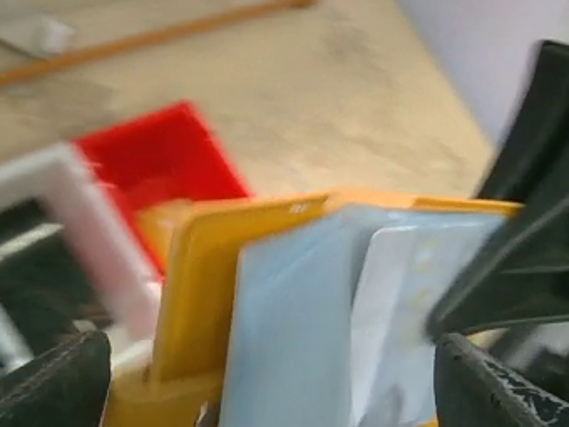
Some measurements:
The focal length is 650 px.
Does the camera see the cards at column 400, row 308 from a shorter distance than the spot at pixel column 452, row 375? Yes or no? no
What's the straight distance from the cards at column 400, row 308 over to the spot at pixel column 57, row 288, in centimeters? approx. 36.6 centimeters
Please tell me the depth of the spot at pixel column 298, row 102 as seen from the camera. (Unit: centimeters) approx. 76.4 centimeters
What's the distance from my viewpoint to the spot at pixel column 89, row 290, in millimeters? approx. 528 millimeters
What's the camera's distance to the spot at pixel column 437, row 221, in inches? approx. 8.8 inches
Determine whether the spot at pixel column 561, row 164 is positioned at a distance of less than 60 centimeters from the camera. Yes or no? yes
